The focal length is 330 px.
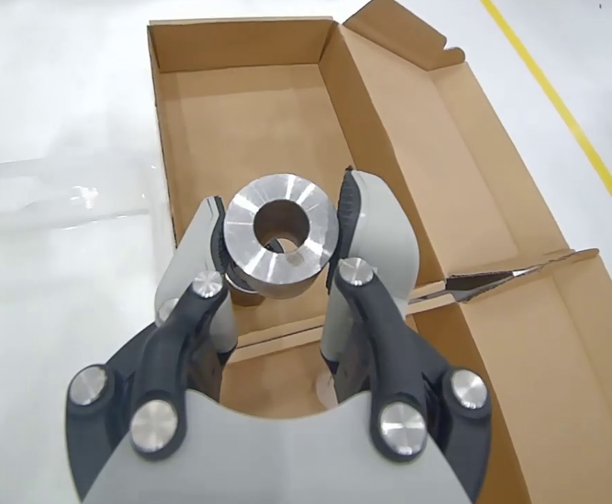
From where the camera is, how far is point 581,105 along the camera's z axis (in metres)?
1.654

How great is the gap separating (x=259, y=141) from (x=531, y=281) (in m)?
0.342

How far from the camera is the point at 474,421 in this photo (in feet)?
0.235

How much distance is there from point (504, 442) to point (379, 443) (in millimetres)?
282

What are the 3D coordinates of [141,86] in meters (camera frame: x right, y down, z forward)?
(-0.193, -0.190, 0.350)

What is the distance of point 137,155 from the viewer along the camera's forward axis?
0.329 meters

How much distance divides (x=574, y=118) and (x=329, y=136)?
6.195ft

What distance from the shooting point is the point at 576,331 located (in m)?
0.396

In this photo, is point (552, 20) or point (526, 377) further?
point (552, 20)

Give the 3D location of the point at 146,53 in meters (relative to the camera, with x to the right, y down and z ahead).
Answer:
(-0.198, -0.240, 0.362)

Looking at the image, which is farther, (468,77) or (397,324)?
(468,77)

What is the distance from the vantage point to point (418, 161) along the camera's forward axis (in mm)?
339

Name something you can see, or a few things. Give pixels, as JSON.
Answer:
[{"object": "shiny metal ring", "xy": [280, 242]}]

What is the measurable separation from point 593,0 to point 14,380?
3.817m

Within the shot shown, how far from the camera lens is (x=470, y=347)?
28.9 cm

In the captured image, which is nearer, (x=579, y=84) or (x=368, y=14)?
(x=368, y=14)

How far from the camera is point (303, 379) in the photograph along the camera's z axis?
0.312m

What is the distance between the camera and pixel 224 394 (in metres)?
0.295
